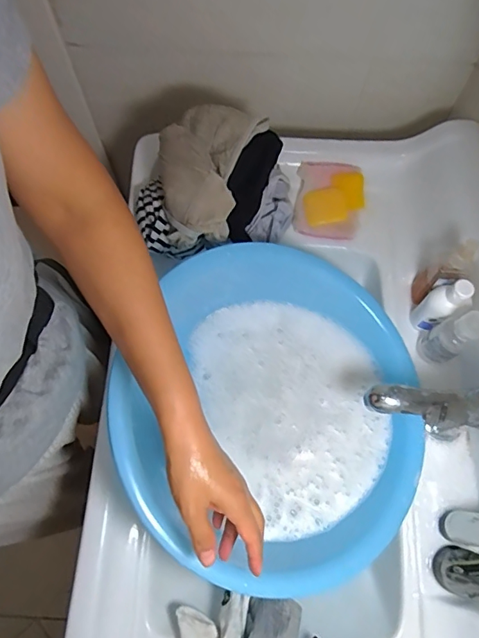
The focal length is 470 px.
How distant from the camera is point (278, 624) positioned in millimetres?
490

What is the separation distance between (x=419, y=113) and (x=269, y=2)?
29.8 centimetres

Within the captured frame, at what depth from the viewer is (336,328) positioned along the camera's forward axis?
2.077ft

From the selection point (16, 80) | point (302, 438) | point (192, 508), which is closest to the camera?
point (16, 80)

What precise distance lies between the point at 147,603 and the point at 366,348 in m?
0.400

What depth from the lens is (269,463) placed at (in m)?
0.578

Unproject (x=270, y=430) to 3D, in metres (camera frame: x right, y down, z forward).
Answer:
(0.039, 0.139, 0.593)

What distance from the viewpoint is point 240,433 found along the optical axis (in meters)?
0.590

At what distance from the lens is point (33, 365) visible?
1.478 feet

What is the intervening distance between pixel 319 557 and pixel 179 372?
28.4cm

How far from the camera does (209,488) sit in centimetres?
38.9

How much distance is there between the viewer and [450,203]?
2.141ft

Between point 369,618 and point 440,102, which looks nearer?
point 369,618

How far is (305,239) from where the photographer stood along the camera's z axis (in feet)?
2.250

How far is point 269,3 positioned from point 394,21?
173mm

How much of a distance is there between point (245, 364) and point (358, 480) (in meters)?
0.199

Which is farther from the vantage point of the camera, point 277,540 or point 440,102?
point 440,102

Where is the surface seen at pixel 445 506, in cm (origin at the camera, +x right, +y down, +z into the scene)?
(24.1, 21.9, 55.4)

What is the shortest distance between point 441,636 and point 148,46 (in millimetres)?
827

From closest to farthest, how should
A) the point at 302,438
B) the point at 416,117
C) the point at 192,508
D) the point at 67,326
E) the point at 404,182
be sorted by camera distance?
the point at 192,508, the point at 67,326, the point at 302,438, the point at 404,182, the point at 416,117

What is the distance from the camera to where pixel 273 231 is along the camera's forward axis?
0.663 metres

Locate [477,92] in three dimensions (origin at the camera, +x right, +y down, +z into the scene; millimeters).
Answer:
(351, -334, 698)

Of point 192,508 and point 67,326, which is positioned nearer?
point 192,508
